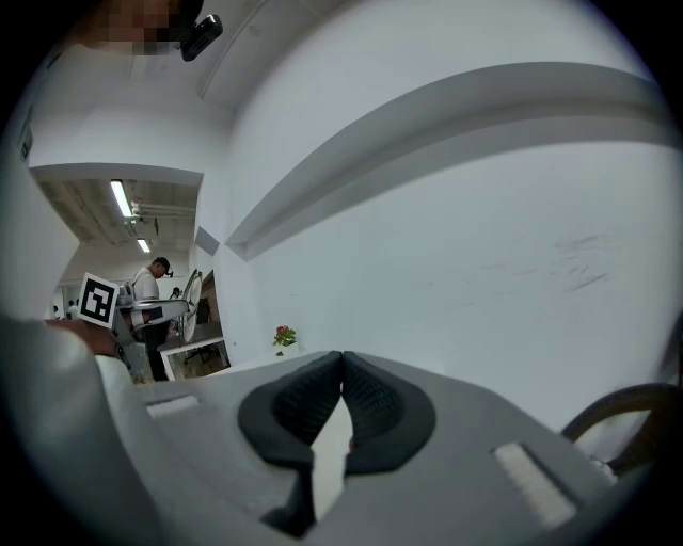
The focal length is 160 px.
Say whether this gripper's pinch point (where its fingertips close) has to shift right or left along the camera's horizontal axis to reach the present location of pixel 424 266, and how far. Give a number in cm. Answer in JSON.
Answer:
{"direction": "right", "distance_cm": 23.6}

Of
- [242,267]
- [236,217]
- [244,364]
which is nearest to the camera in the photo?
[244,364]

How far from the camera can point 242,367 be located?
0.594m

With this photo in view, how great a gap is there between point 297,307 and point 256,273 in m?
0.493

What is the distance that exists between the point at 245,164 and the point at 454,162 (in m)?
1.060

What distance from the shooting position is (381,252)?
50.8 centimetres

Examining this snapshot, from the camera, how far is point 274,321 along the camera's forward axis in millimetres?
930

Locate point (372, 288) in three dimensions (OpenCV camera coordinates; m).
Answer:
(0.098, 0.057, 0.531)

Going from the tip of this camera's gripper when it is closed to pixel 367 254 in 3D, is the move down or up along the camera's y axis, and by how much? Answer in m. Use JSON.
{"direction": "up", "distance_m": 0.111}

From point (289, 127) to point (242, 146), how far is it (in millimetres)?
669

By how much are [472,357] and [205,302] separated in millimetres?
3927

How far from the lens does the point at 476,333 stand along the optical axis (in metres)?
0.346

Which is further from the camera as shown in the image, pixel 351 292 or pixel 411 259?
pixel 351 292

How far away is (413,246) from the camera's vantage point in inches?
17.58

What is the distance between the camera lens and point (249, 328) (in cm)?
107.1

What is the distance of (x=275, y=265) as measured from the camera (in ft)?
2.907

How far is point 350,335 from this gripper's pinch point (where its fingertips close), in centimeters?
52.4

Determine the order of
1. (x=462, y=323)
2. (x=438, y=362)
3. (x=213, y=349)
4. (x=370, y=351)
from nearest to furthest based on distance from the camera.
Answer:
(x=462, y=323) → (x=438, y=362) → (x=370, y=351) → (x=213, y=349)

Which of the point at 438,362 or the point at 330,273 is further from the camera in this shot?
the point at 330,273

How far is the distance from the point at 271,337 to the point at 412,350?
892 millimetres

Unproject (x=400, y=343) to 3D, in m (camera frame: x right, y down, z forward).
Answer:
(0.183, 0.233, 0.476)

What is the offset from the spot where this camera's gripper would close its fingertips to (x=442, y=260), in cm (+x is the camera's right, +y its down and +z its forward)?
(27.7, -8.3, 29.4)

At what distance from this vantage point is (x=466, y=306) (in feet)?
1.192

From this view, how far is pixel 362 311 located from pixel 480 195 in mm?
510

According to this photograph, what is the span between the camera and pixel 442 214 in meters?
0.392

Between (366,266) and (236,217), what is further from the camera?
(236,217)

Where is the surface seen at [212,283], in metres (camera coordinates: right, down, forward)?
(-2.113, 0.187, 2.184)
